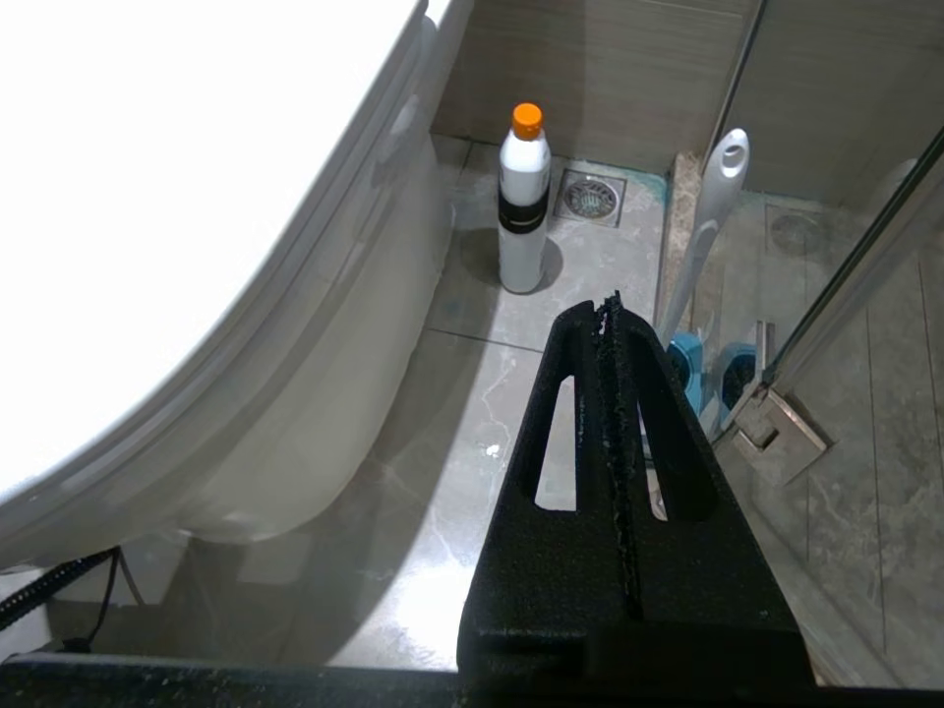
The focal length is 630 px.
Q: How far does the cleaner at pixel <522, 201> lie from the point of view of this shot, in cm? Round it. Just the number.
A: 72
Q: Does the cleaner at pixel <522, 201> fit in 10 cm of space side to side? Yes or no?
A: Yes.
